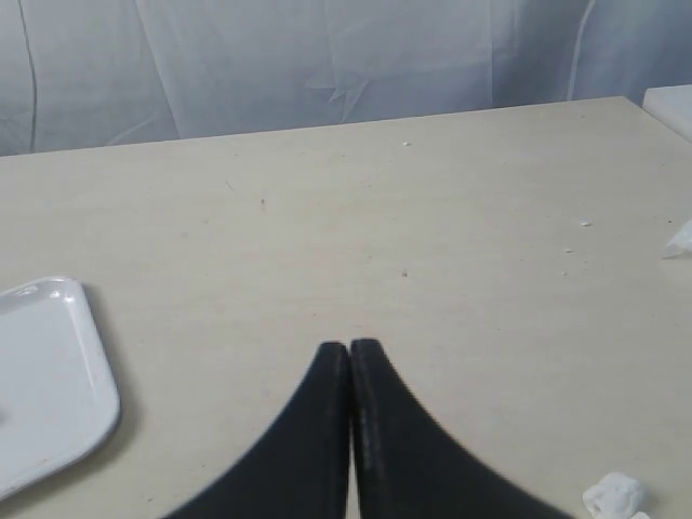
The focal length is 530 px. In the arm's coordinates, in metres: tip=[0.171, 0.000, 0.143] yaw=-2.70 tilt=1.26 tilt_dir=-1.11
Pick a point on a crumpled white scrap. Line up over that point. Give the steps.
Crumpled white scrap: at (615, 496)
Where the gripper would land: below the image
Gap right in the image ≈ 0.118 m
Gap up in the image ≈ 0.046 m
Image right, in the arm's axes = (cos(yaw), sin(yaw)) = (cos(-2.70), sin(-2.70)) = (-0.904, -0.427)
Image up, in the arm's axes = (-sin(yaw), cos(yaw)) = (0.427, -0.904)
Move = gap right * image right + gap up * image up = 0.118 * (-0.904, -0.427) + 0.046 * (0.427, -0.904) = (-0.087, -0.092) m
New position = tip + move = (0.171, 0.000) + (-0.087, -0.092) = (0.084, -0.092) m
Distance to move = sqrt((-0.087)^2 + (-0.092)^2) = 0.127 m
Lined up already (within 0.02 m)? 0.127 >= 0.02, so no
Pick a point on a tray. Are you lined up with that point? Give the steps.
Tray: at (65, 358)
Where the gripper would land: below the image
Gap right in the image ≈ -0.198 m
Gap up in the image ≈ 0.163 m
Image right, in the arm's axes = (cos(yaw), sin(yaw)) = (cos(-2.70), sin(-2.70)) = (-0.904, -0.427)
Image up, in the arm's axes = (-sin(yaw), cos(yaw)) = (0.427, -0.904)
Move = gap right * image right + gap up * image up = -0.198 * (-0.904, -0.427) + 0.163 * (0.427, -0.904) = (0.249, -0.063) m
New position = tip + move = (0.171, 0.000) + (0.249, -0.063) = (0.420, -0.063) m
Distance to move = sqrt(0.249^2 + (-0.063)^2) = 0.257 m
Lined up (within 0.02 m)? 0.257 >= 0.02, so no
